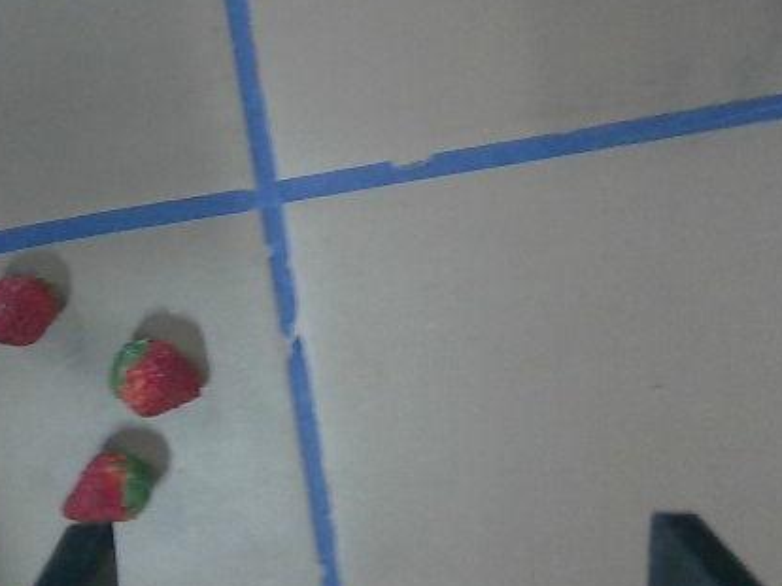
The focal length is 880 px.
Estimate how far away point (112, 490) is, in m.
0.372
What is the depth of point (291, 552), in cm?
39.7
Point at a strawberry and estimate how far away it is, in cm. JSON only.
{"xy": [153, 379], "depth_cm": 36.4}
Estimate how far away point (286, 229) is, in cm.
37.4
